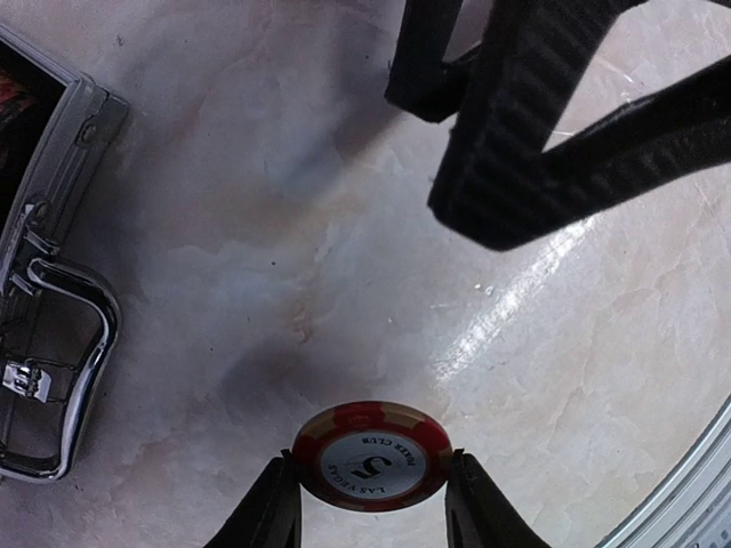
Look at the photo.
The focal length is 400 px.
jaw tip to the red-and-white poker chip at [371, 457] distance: 0.010 meters
